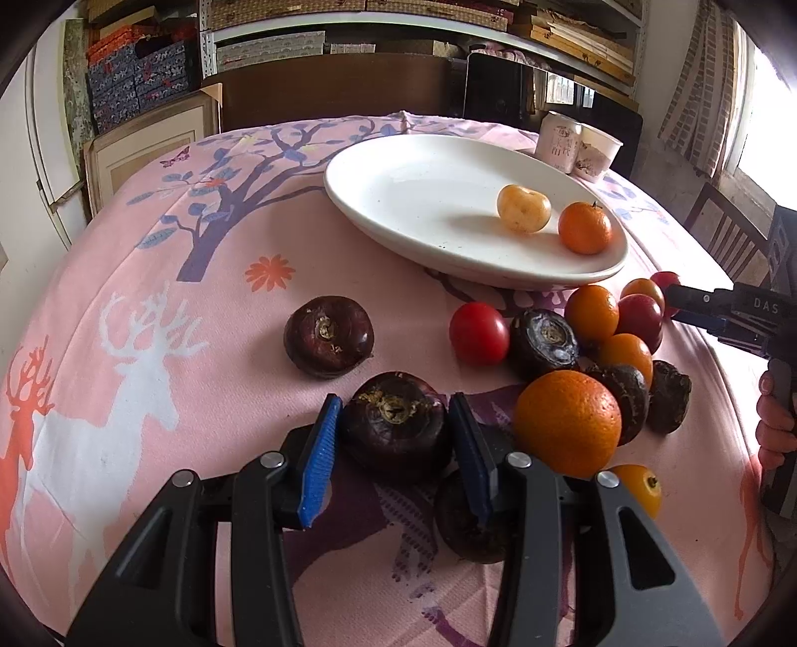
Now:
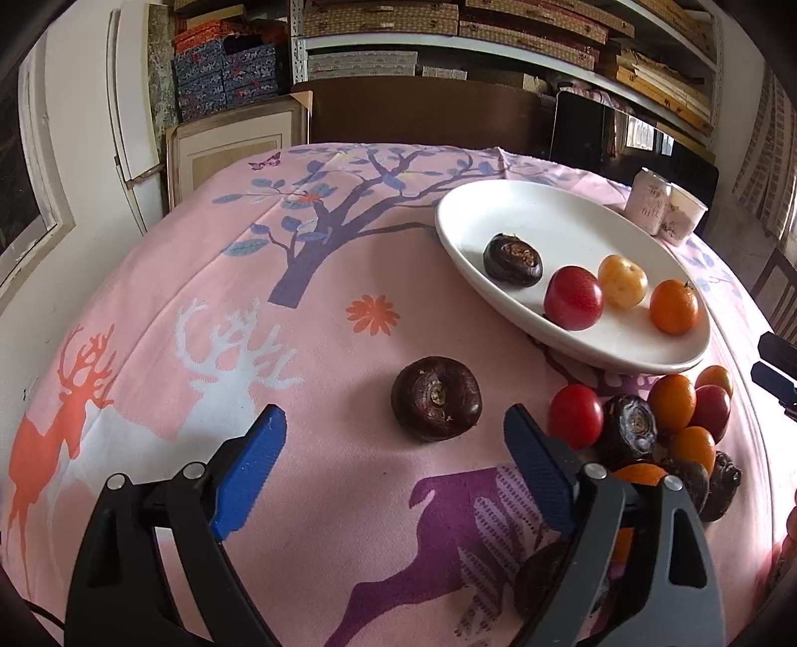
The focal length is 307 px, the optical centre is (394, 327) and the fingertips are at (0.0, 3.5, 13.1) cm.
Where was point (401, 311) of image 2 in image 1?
[296, 265]
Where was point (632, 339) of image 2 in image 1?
[539, 258]
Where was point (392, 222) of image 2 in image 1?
[289, 189]
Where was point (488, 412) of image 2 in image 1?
[385, 344]
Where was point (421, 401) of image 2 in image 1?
[309, 338]
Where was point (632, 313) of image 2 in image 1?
[538, 237]
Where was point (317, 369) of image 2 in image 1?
[220, 331]
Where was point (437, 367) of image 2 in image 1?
[323, 304]
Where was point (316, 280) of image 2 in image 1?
[218, 253]
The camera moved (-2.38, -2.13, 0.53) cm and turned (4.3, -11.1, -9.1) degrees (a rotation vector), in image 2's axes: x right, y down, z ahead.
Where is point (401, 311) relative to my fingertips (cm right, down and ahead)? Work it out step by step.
Match in image 1: (296, 265)
Lens distortion: too large to triangulate
Depth ≈ 19.0 cm
Right of the camera = (x − centre x) × depth / focal length = (401 − 394) × 19.0 / 307 = 0.4 cm
Down from the camera = (y − centre y) × depth / focal length = (311 − 327) × 19.0 / 307 = -1.0 cm
Offset = (right, down, depth) − fingertips = (0.4, -1.0, 19.0) − (0.0, 3.5, 13.1) = (0.4, -4.5, 5.9) cm
Between the fingers? no
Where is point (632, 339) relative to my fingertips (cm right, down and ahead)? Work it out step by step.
Match in image 1: (539, 258)
Lens distortion: too large to triangulate
Depth ≈ 17.0 cm
Right of the camera ≈ 16.9 cm
Down from the camera ≈ 0.8 cm
Offset = (right, down, depth) − fingertips = (16.9, 0.8, 17.0) − (0.0, 3.5, 13.1) = (16.9, -2.7, 3.9) cm
Between the fingers? no
